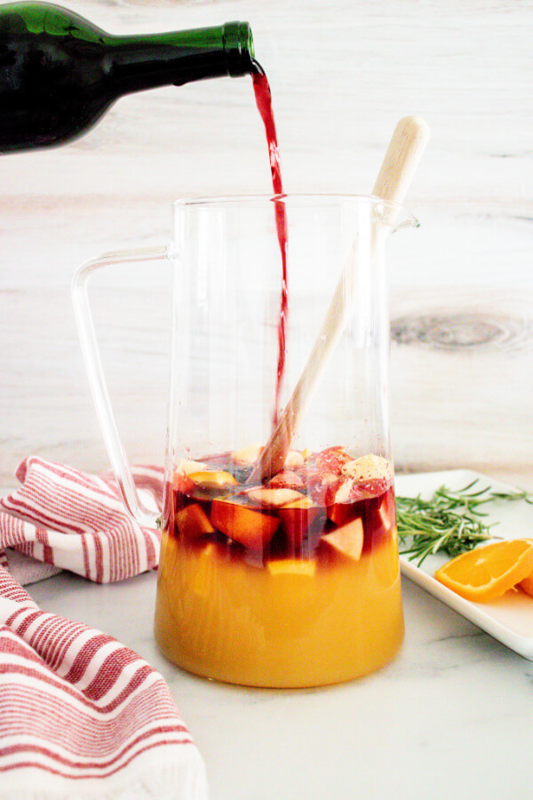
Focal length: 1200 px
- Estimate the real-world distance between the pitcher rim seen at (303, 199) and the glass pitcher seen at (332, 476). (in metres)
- About 0.136 m.
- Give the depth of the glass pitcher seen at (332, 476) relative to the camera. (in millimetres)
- About 593 mm.
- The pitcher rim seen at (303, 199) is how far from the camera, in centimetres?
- About 57.5 cm.
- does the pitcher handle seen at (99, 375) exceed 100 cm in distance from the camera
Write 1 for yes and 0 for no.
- 0
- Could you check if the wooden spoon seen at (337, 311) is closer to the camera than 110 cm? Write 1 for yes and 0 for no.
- 1
